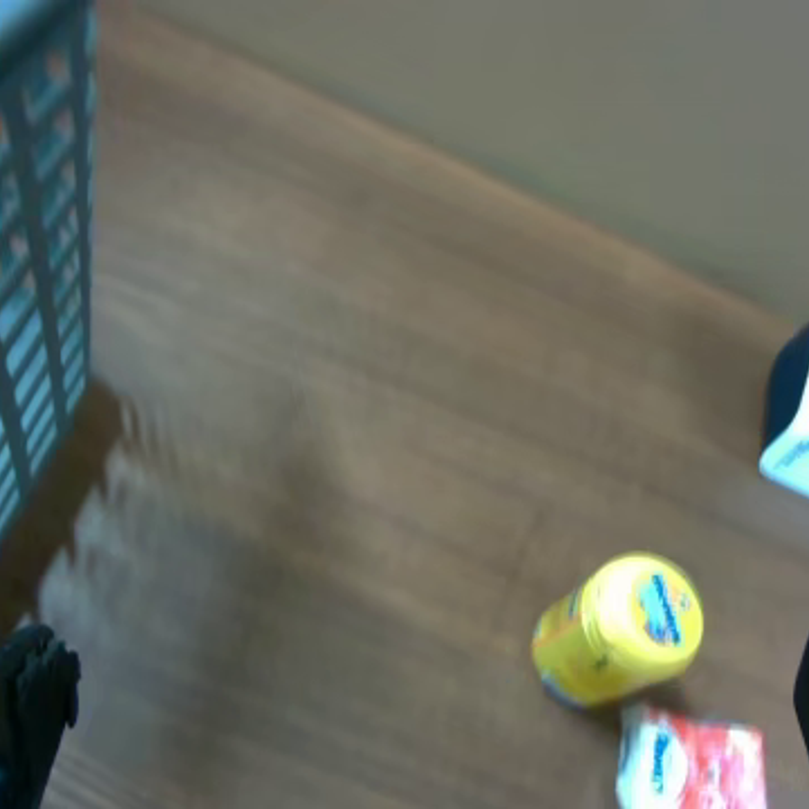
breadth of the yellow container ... 5.6 centimeters
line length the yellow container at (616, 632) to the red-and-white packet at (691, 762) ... 9.8 centimeters
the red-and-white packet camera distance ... 36.6 centimeters
